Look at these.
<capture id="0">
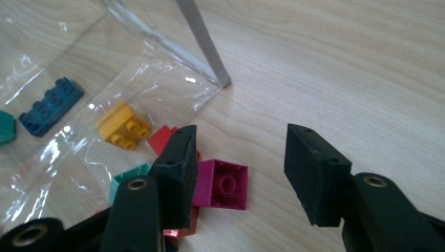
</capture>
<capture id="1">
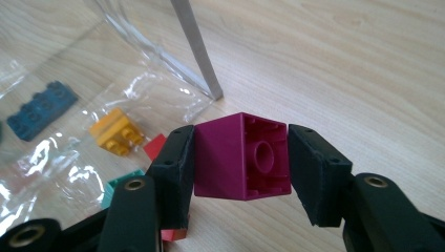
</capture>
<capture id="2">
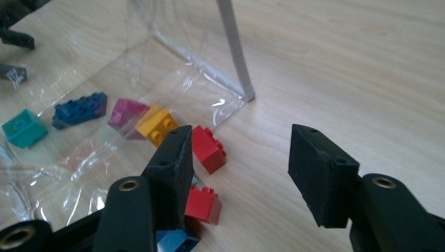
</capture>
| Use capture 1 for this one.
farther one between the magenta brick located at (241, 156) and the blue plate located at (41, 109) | the blue plate |
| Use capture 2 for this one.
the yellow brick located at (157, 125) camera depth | 208 mm |
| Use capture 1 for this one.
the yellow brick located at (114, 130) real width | 31 mm |
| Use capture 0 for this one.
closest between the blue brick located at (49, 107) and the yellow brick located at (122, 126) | the yellow brick |
